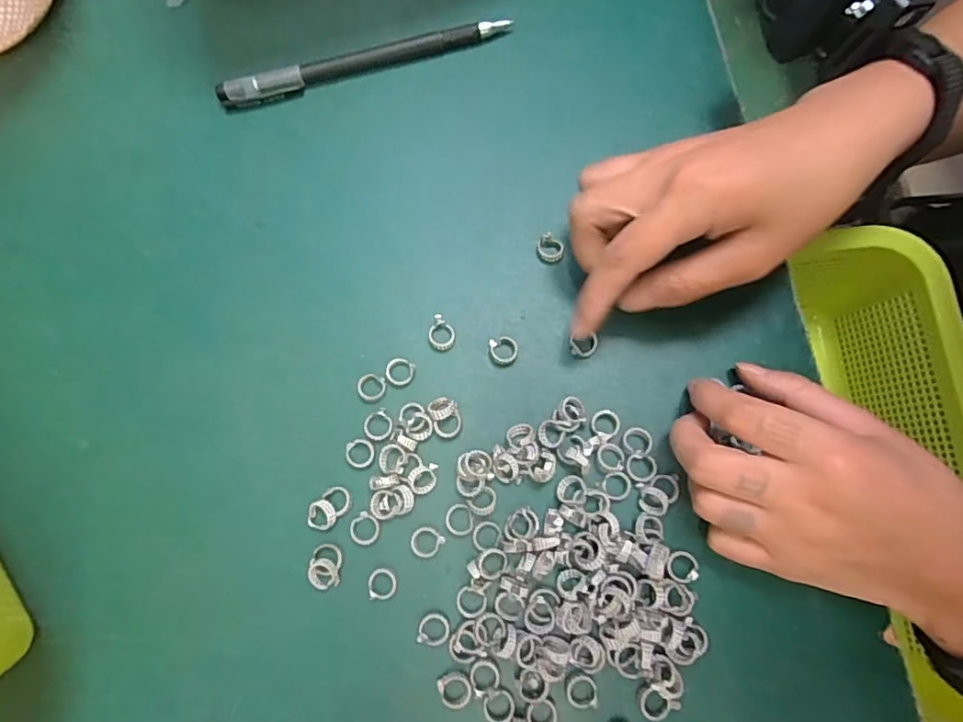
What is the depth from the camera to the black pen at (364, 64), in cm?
29.3
